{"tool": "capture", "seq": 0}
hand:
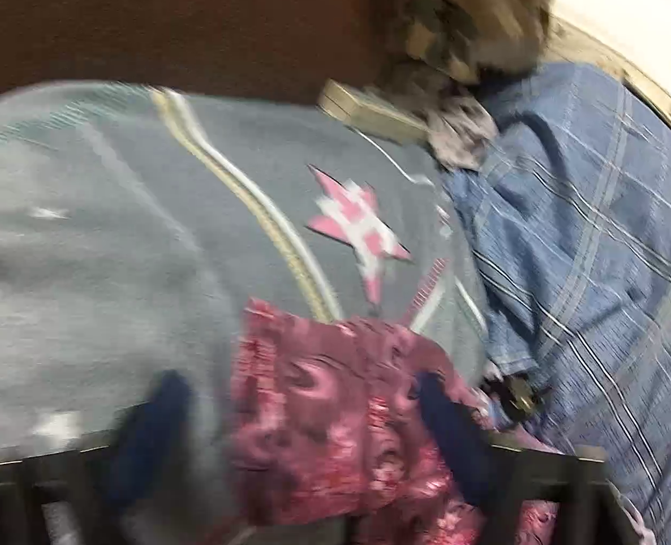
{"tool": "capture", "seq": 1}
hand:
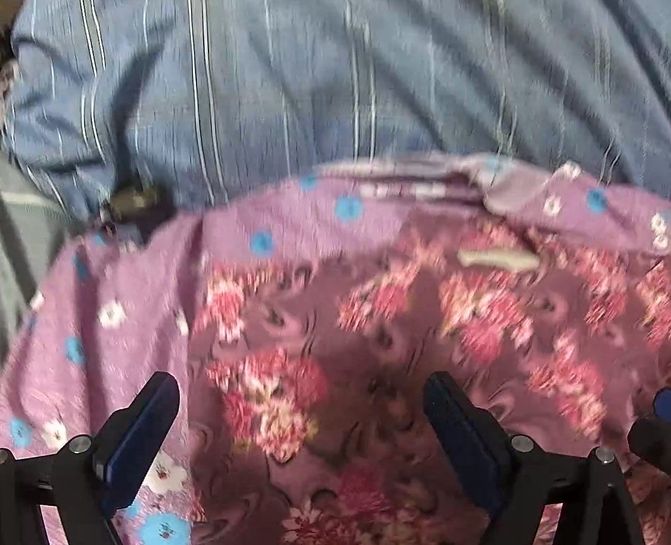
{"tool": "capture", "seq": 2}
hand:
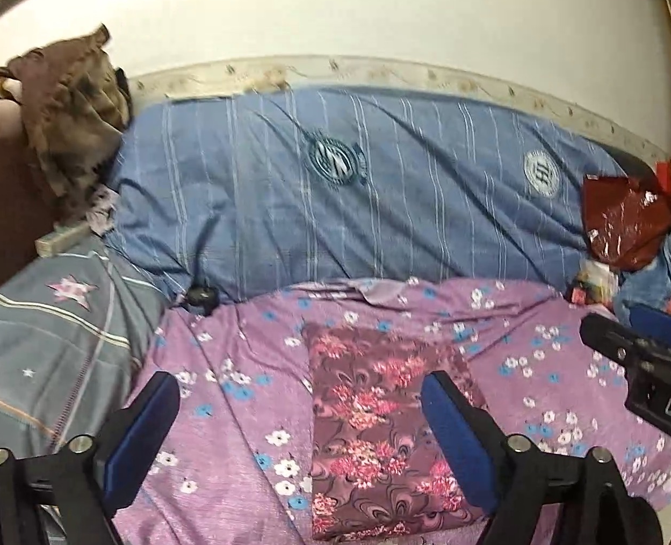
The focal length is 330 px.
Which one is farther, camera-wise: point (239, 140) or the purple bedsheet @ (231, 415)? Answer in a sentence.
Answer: I'd go with point (239, 140).
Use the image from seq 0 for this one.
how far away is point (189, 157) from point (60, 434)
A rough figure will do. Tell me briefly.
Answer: Just about 0.14 metres.
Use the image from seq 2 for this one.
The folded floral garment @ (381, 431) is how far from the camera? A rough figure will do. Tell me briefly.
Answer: Around 0.32 metres.
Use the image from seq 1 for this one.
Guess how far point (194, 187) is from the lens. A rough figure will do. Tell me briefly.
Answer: Maybe 0.30 metres.
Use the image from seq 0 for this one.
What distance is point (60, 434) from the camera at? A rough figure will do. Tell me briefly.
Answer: Maybe 0.07 metres.
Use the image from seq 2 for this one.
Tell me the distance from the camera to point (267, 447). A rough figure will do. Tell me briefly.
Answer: 0.34 metres.
